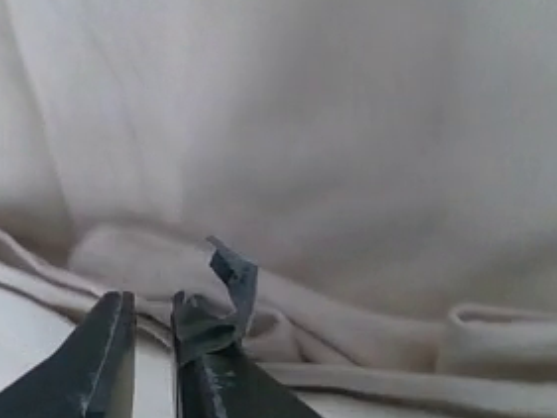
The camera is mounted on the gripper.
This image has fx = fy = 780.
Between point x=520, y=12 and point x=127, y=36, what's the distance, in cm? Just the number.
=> 8.0
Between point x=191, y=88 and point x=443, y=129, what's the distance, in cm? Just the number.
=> 5.3
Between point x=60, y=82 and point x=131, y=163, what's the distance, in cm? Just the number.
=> 2.6
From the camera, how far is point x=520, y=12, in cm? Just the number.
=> 14.3
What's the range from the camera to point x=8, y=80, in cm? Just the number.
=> 18.5
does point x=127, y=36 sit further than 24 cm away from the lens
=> No.
